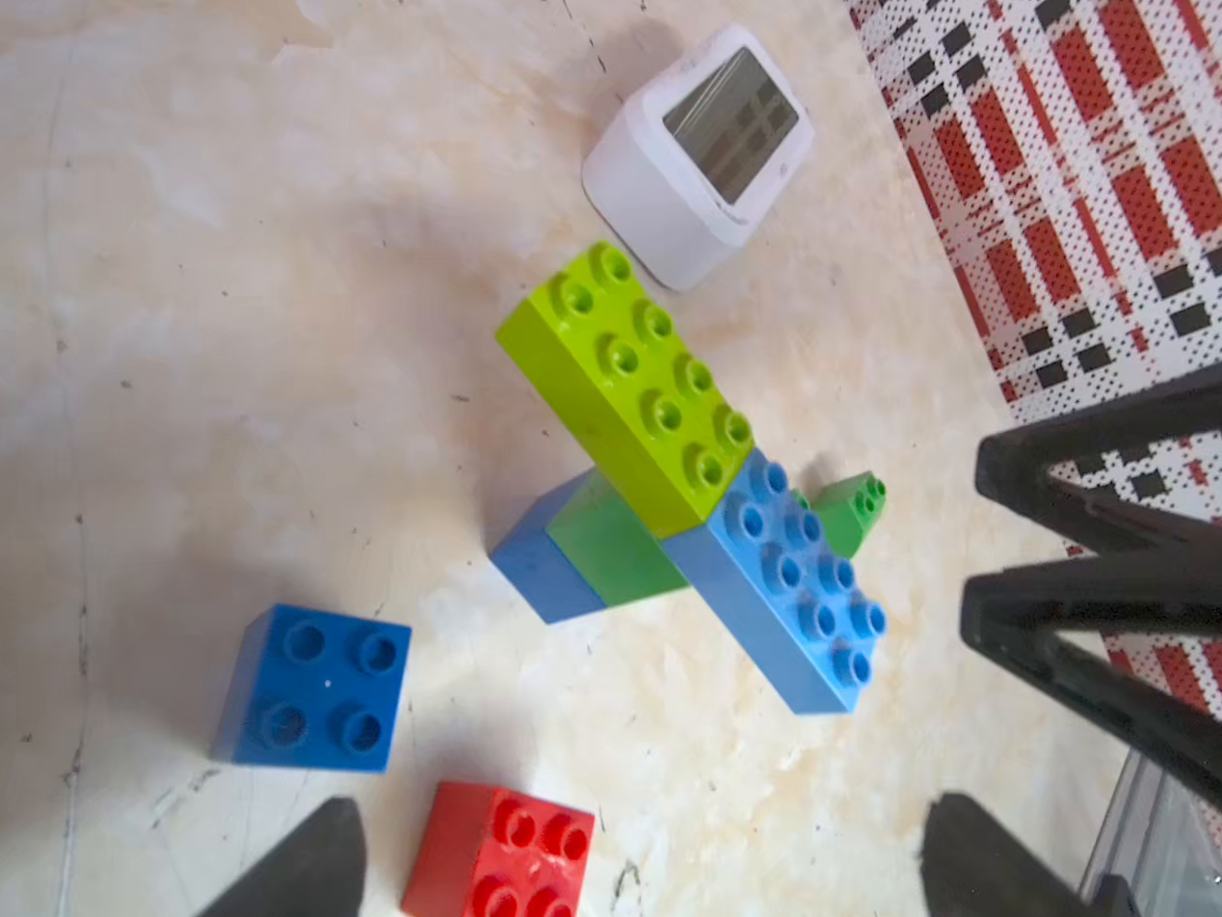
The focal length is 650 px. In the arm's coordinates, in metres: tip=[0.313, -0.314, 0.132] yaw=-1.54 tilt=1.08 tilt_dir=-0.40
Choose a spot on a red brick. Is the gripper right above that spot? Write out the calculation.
Red brick: pixel (497, 871)
Where the gripper would land: (377, 822)
Offset right in the image ≈ 0.019 m
Offset up in the image ≈ -0.010 m
Image right, in the arm's axes = (cos(yaw), sin(yaw)) = (cos(-1.54), sin(-1.54)) = (0.031, -1.000)
Image up, in the arm's axes = (-sin(yaw), cos(yaw)) = (1.000, 0.031)
Move = offset right × image right + offset up × image up = 0.019 × (0.031, -1.000) + (-0.010) × (1.000, 0.031) = (-0.009, -0.019) m
Goal = tip + move = (0.313, -0.314) + (-0.009, -0.019) = (0.304, -0.333) m
Length of the move = √((-0.009)² + (-0.019)²) = 0.021 m
Lined up (within 0.02 m)? 0.021 ≥ 0.02, so no
